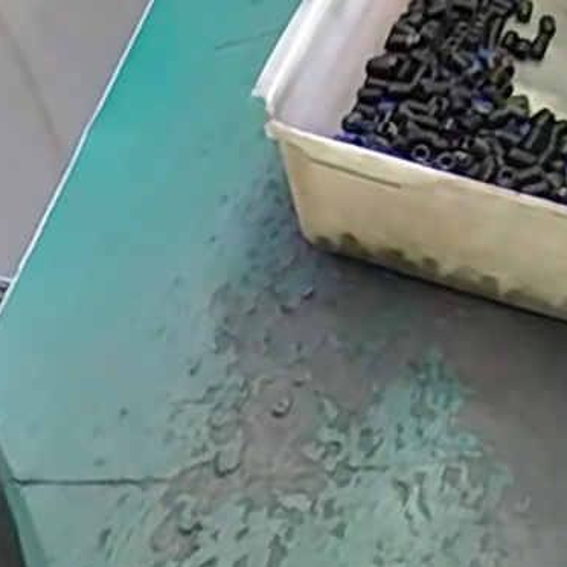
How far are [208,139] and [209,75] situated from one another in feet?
0.11

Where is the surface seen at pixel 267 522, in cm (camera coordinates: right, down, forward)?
(-0.4, 5.9, 25.4)

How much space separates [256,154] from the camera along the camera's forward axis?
340 mm

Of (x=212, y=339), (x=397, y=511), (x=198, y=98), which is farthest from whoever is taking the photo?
(x=198, y=98)

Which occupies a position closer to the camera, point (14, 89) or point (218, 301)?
point (218, 301)

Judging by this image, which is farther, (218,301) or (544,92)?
(544,92)

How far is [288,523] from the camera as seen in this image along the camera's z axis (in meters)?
0.25

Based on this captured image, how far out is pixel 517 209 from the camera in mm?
256

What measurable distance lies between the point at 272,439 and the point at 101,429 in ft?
0.15

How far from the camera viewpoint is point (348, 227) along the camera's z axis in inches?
11.50

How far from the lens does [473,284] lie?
29.0 cm

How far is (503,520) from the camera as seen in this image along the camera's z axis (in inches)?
9.93

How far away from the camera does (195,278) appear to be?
30.6cm

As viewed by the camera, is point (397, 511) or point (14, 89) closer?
point (397, 511)

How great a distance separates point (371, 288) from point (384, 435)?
0.167 ft

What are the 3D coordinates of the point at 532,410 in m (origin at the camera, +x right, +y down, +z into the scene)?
(0.067, 0.034, 0.273)

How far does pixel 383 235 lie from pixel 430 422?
0.05m

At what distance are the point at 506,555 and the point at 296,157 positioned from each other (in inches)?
4.48

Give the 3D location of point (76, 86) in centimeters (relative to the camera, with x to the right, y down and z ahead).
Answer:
(-16.9, -16.1, 85.9)

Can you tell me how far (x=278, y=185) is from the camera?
0.33 metres

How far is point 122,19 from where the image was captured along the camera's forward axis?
0.82 meters

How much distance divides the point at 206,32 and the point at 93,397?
16.5 cm

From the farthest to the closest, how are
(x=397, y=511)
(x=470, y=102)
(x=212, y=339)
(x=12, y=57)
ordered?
(x=12, y=57) → (x=470, y=102) → (x=212, y=339) → (x=397, y=511)
